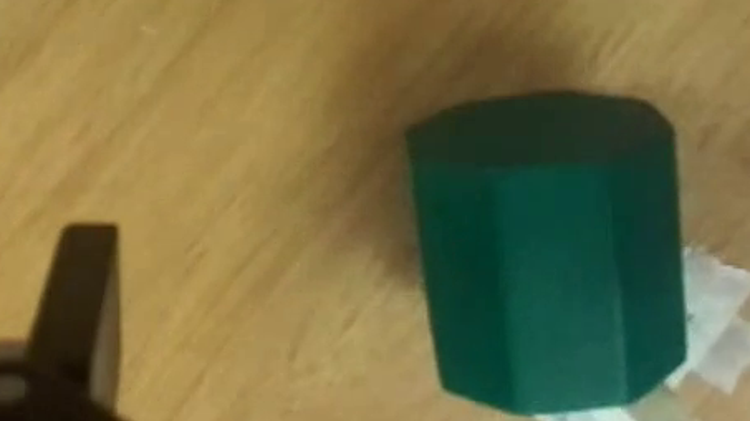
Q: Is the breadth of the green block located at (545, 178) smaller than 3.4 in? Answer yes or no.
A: Yes
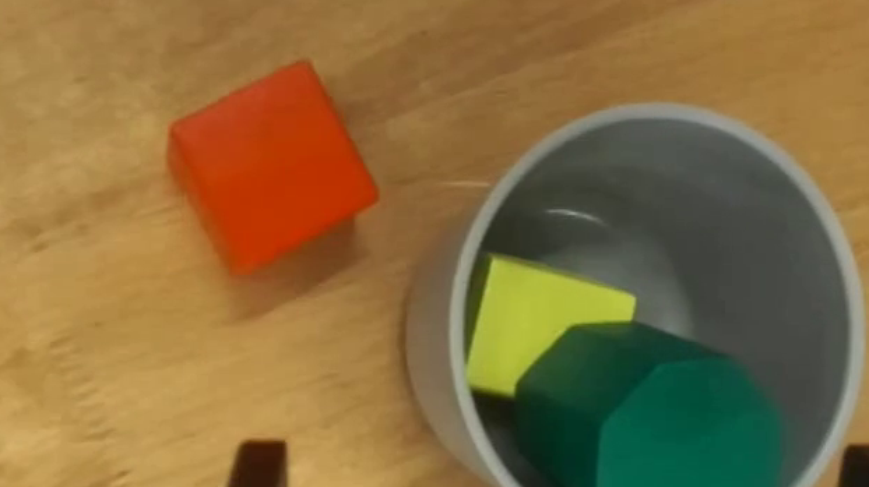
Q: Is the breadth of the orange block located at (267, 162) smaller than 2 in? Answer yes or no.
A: Yes
